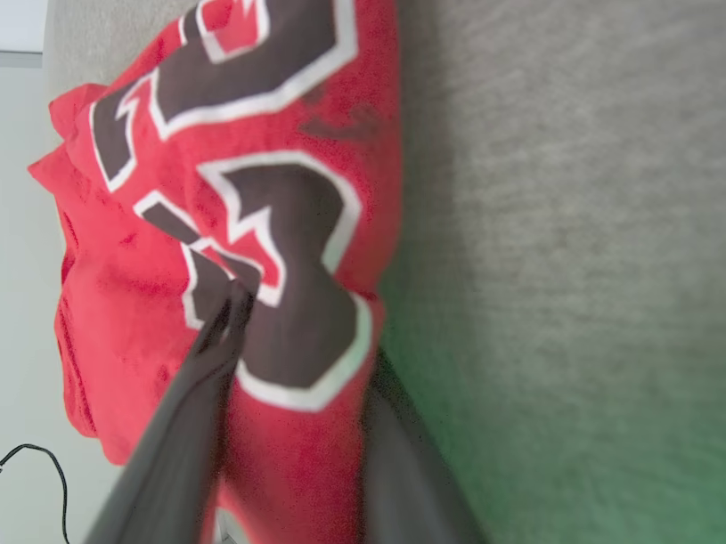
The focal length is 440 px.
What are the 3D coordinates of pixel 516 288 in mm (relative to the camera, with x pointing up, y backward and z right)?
(-3, -77, 25)

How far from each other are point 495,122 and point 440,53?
0.016m

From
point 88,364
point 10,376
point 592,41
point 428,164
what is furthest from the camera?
point 10,376

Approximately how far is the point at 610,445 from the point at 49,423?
97.6 cm

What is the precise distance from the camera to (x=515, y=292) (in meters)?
0.077

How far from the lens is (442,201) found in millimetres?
82

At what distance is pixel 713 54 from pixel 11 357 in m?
1.010

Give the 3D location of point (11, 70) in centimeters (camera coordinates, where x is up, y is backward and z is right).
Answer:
(43.3, -78.3, -74.3)

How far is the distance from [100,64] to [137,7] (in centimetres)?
7.4

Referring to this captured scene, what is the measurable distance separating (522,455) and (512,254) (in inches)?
1.50

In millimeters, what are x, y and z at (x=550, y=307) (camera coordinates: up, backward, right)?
(-5, -74, 29)

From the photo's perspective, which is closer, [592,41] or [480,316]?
[592,41]

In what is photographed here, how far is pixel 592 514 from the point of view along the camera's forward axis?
0.261 ft

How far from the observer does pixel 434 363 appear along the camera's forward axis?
0.307ft

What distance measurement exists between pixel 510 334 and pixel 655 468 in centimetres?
2.7

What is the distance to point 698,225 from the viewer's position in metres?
0.059

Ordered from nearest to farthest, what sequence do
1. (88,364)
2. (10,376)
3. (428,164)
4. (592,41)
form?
(592,41)
(428,164)
(88,364)
(10,376)

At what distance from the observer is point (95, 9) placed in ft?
0.686

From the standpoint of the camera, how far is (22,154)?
78.2cm

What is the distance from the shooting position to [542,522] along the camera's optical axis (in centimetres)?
8.7

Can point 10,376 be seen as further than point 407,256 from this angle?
Yes

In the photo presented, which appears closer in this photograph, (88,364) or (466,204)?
(466,204)

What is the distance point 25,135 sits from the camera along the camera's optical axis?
793mm
